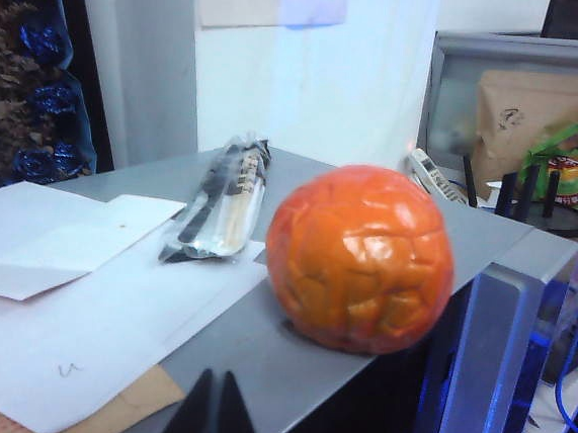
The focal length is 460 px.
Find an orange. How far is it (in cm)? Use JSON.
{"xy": [358, 246], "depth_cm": 16.0}
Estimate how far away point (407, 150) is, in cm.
100.0
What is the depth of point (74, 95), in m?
0.525
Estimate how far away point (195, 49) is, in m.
0.554
